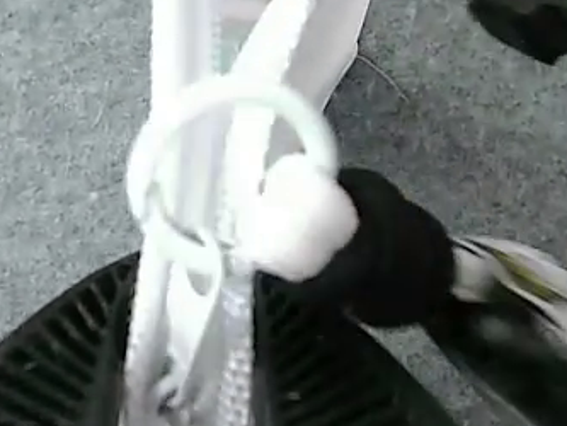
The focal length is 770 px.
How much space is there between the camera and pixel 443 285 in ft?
0.389

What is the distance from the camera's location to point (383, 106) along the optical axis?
31.2cm

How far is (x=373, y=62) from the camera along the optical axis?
31.5 centimetres

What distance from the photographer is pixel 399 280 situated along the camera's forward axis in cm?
10.5

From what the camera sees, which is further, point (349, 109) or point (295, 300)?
point (349, 109)

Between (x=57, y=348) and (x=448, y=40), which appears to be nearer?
(x=57, y=348)

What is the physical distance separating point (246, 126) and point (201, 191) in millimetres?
11

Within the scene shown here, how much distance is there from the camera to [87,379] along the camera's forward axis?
0.321ft

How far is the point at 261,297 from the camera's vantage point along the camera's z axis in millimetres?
109

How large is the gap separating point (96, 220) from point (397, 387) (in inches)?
8.95

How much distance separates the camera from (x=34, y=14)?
1.047ft

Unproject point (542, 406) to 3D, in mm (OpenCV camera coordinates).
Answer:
(35, 26, 112)

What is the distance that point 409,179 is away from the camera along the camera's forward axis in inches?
12.10

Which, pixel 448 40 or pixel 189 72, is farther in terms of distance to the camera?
pixel 448 40

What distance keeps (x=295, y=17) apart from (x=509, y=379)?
0.060 metres

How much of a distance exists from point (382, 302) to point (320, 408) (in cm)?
2.0

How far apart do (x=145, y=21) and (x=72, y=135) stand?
5.8 centimetres

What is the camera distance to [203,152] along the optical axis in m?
0.102

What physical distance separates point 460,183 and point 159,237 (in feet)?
0.733

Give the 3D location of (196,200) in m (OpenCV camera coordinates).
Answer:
(-0.011, -0.002, 0.102)

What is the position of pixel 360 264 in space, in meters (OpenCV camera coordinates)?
(0.009, 0.006, 0.099)
